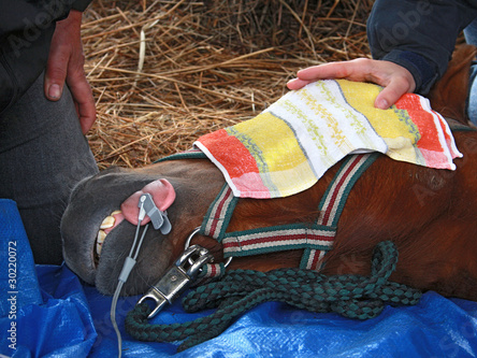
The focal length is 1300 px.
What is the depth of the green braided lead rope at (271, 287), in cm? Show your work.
Endpoints: (124, 321), (394, 270)
Real size ≈ 30.2 cm
Apparent size = √((394 - 124)² + (321 - 270)²) = 275 px
Distance from the camera = focal length × real size / apparent size = 1300 × 30.2 / 275 = 142.8 cm
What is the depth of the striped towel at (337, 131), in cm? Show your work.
Endpoints: (205, 155), (441, 116)
Real size ≈ 27.1 cm
Apparent size = √((441 - 205)² + (155 - 116)²) = 239 px
Distance from the camera = focal length × real size / apparent size = 1300 × 27.1 / 239 = 147.4 cm
